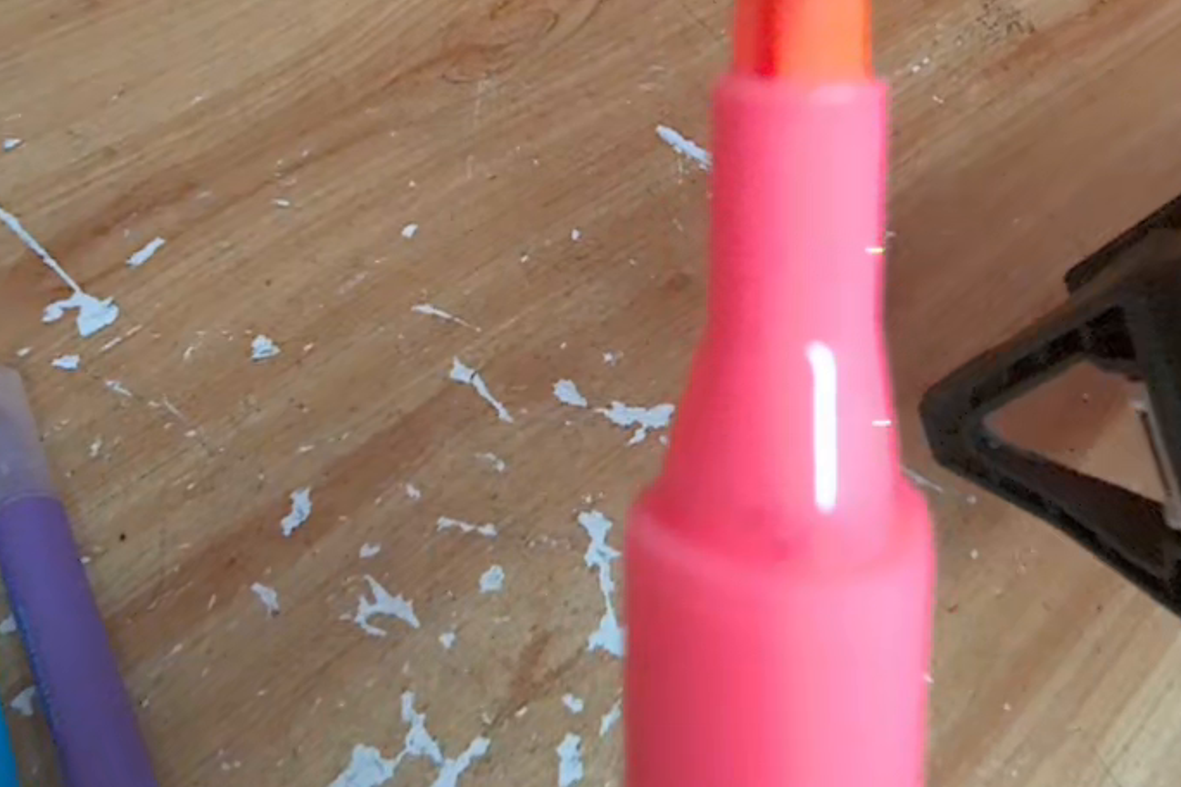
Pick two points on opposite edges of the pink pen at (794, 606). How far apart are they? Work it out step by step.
Physical size ~ 1.5 cm
Endpoints: (625, 605), (931, 608)
Size in the image = sqrt((931 - 625)**2 + (608 - 605)**2) = 306 px
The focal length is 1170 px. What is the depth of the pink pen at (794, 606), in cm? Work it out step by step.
Depth = focal length * physical size / size in the image = 1170 * 1.5 / 306 = 5.7 cm
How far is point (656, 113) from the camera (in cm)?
37.6
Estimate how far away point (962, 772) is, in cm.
27.8
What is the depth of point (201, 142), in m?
0.337
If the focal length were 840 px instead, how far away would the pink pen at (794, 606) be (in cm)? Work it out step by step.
Depth = focal length * physical size / size in the image = 840 * 1.5 / 306 = 4.1 cm
